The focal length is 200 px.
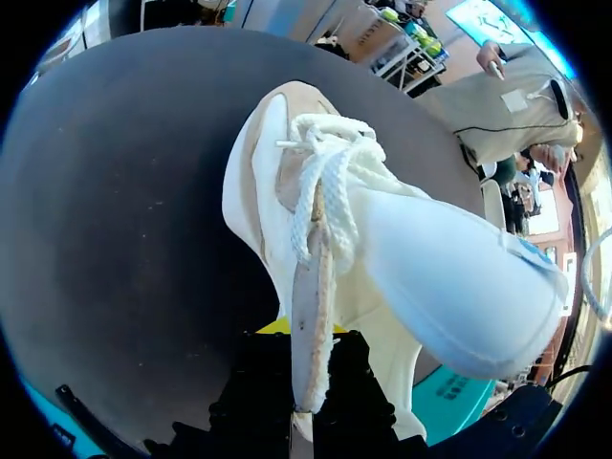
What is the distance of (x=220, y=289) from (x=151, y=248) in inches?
2.88

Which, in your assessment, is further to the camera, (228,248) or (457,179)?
(457,179)

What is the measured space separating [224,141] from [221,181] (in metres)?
0.045

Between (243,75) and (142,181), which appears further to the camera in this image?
(243,75)

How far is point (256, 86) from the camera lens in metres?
0.201

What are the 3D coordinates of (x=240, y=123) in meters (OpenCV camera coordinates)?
(-0.068, -0.119, 0.188)

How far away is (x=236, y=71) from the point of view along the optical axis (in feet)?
0.629

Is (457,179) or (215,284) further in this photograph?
(457,179)

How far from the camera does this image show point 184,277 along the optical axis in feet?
0.490

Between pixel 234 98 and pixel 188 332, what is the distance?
25.1 centimetres

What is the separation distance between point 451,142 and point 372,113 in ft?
1.286

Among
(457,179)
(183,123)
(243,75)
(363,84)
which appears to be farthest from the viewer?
(457,179)

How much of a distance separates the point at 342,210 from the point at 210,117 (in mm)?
187

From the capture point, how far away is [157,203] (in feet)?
0.477

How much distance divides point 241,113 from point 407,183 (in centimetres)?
26.5

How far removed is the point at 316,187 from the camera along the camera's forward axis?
86 millimetres

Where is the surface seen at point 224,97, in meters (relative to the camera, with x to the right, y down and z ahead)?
(-0.092, -0.159, 0.182)

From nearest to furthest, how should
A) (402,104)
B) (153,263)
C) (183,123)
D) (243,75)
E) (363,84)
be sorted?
(153,263) < (183,123) < (243,75) < (363,84) < (402,104)

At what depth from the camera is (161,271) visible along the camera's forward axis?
5.55 inches

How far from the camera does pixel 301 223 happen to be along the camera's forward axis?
83 millimetres

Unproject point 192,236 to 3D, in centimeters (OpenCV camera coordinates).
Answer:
(-9.7, 0.2, 15.7)

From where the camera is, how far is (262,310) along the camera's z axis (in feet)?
0.573

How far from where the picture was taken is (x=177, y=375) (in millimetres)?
128
